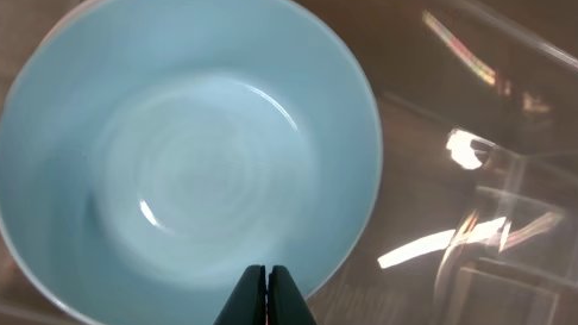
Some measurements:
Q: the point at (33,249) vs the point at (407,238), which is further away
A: point at (407,238)
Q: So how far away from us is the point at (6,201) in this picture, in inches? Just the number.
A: 4.5
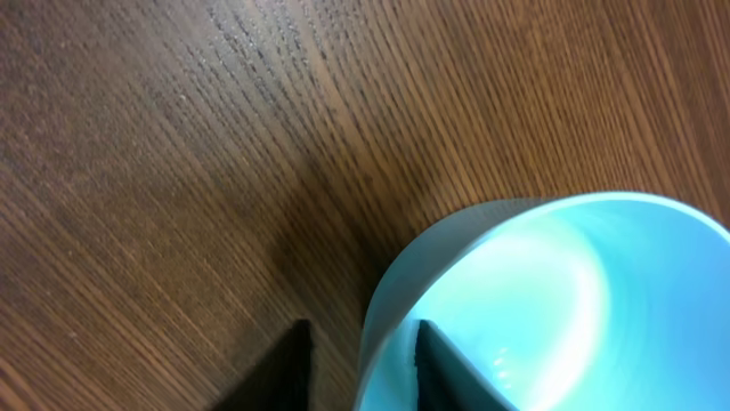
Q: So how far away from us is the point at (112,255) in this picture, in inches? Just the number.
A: 4.5
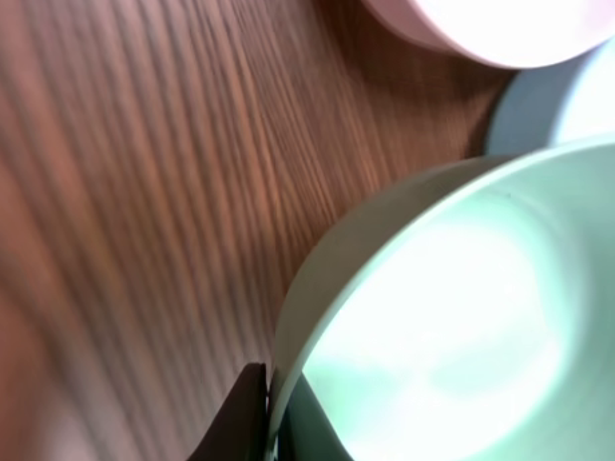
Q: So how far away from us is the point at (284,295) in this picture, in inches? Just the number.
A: 7.6
